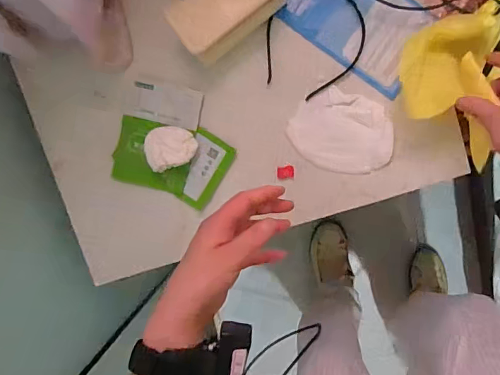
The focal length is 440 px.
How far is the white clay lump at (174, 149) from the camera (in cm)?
57.5
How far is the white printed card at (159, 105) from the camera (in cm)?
58.3
